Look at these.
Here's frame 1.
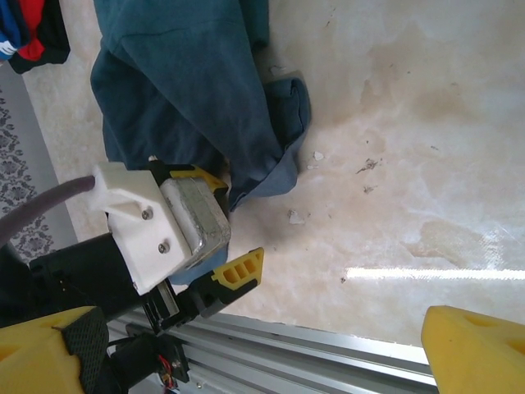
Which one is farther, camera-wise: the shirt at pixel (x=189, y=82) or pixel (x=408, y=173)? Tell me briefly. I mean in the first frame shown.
the shirt at pixel (x=189, y=82)
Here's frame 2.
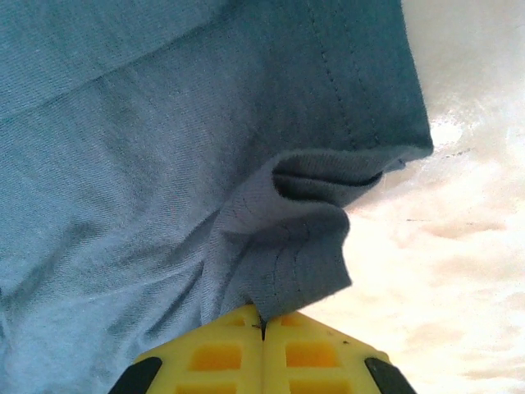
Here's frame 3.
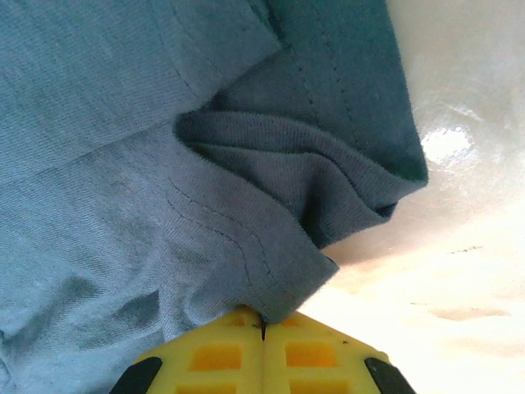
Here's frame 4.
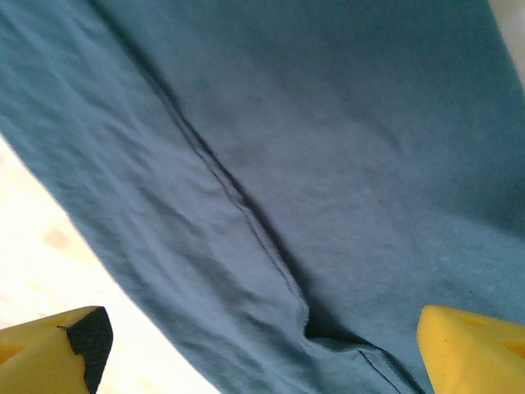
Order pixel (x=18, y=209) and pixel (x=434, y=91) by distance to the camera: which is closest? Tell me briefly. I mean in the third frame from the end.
pixel (x=434, y=91)
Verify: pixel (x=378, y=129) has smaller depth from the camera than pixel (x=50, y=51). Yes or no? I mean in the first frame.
yes
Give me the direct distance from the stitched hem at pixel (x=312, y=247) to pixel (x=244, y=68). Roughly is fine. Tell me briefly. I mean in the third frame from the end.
Straight line: 5 cm.
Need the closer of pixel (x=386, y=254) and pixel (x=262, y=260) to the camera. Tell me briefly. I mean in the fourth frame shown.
It's pixel (x=386, y=254).
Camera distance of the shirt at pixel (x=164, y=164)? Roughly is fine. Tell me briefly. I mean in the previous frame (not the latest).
8 cm or so.
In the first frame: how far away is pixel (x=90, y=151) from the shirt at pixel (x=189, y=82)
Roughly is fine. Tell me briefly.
Around 37 cm.
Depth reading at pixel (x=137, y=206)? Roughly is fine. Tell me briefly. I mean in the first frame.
16 cm, roughly.
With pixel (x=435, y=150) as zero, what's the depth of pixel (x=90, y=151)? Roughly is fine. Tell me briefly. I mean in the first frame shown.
By about 35 cm.
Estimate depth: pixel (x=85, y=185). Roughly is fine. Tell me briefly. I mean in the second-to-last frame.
Roughly 9 cm from the viewpoint.
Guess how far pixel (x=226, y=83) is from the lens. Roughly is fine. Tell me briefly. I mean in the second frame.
About 8 cm from the camera.
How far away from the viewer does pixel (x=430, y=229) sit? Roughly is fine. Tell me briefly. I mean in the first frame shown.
It's roughly 19 cm from the lens.
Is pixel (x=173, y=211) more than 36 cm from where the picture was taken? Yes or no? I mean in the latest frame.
no
